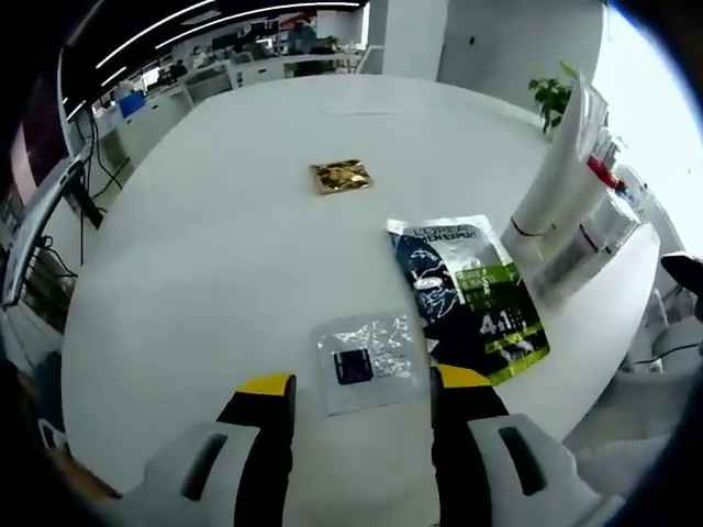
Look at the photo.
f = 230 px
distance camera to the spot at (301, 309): 0.16 m
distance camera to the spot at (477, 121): 0.46 m
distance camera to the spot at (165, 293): 0.16 m
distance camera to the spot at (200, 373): 0.13 m
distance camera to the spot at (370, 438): 0.11 m
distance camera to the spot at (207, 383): 0.12 m
